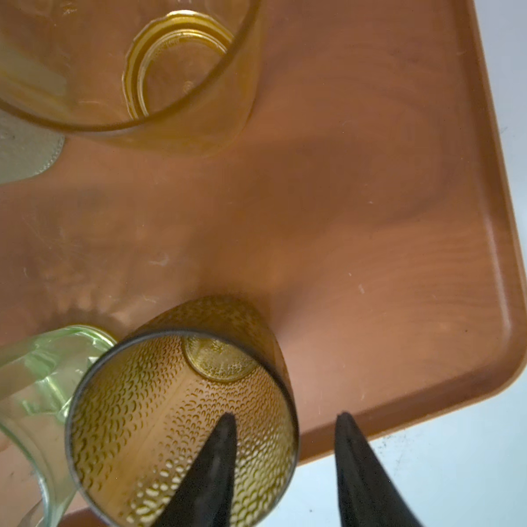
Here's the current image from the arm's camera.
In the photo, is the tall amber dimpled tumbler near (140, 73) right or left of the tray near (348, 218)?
left
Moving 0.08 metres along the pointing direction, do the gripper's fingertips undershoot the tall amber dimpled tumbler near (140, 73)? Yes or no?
yes
